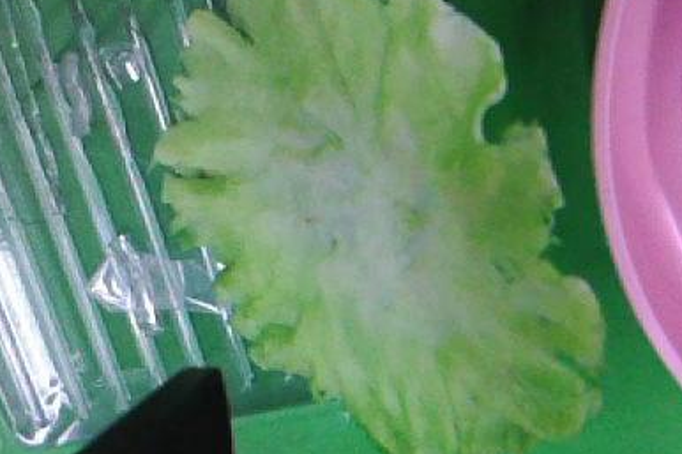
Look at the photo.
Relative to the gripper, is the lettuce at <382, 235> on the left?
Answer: yes
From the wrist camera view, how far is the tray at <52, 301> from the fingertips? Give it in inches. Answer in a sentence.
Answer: Measured at the fingertips, my distance to the tray at <52, 301> is 6 in.
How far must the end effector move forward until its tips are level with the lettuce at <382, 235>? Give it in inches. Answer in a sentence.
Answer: The along-axis distance from the fingertips to the lettuce at <382, 235> works out to 2 in.
